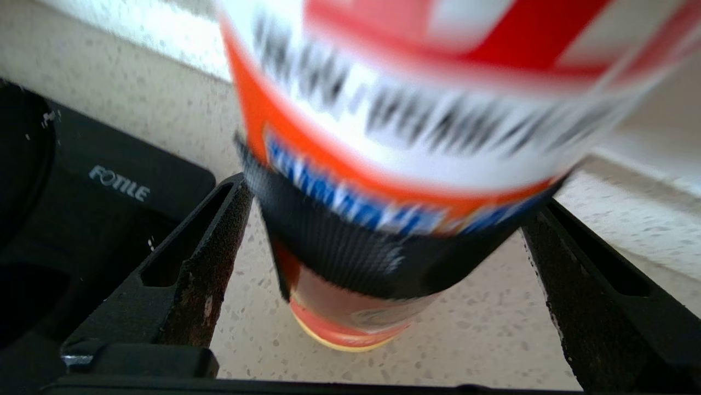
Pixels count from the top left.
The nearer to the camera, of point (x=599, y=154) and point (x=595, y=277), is point (x=595, y=277).
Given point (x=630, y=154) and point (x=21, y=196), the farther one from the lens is point (x=21, y=196).
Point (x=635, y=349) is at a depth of 65 millimeters.
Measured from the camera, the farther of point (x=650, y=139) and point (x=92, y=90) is point (x=92, y=90).
